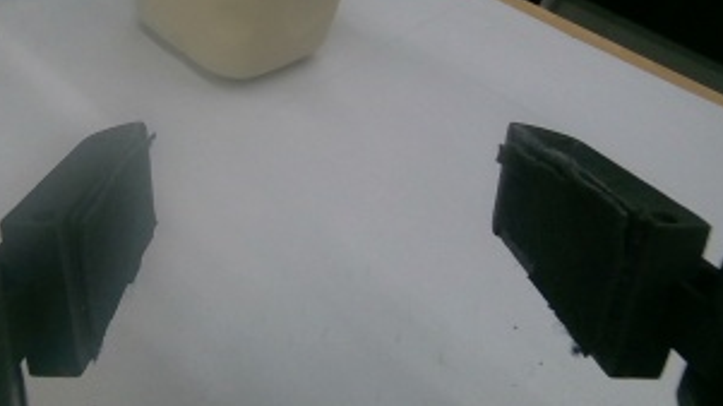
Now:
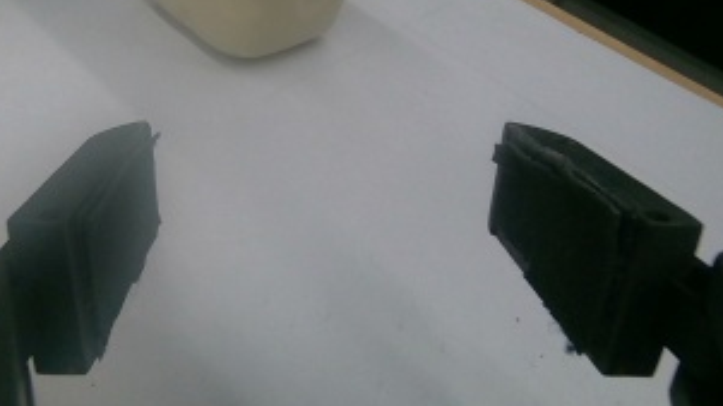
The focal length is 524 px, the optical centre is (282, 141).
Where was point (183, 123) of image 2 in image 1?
[179, 145]
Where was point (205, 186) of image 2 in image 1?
[201, 206]
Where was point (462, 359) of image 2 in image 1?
[461, 368]
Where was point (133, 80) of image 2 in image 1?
[128, 105]
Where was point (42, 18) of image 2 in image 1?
[38, 48]
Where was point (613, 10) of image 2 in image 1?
[612, 11]
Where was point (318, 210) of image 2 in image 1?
[314, 225]
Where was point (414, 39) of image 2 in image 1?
[407, 51]
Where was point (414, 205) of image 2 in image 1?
[410, 216]
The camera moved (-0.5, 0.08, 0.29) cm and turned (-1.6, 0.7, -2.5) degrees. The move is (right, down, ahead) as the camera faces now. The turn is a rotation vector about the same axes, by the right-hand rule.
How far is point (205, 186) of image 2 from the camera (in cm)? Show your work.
Match in image 1: (201, 206)
Lens distortion: small
Without the rotation = (201, 206) rotated by (1.6, -0.7, 2.5) degrees = (192, 188)
Disparity in x = 192 − 205 = -13 px
Pixels from centre = 192 − 282 = -90 px
Depth = (focal length × move right − pixels from centre × move ahead) ÷ disparity = (524 × (-0.5) − (-90) × 0.29) ÷ (-13) = (-262 − (-26.1)) ÷ (-13) = -235.9 ÷ (-13) = 18.1 cm
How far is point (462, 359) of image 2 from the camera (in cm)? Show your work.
Match in image 1: (461, 368)
Lens distortion: small
Without the rotation = (461, 368) rotated by (1.6, -0.7, 2.5) degrees = (442, 357)
Disparity in x = 442 − 462 = -20 px
Pixels from centre = 442 − 282 = 160 px
Depth = (focal length × move right − pixels from centre × move ahead) ÷ disparity = (524 × (-0.5) − 160 × 0.29) ÷ (-20) = (-262 − 46.4) ÷ (-20) = -308.4 ÷ (-20) = 15.4 cm
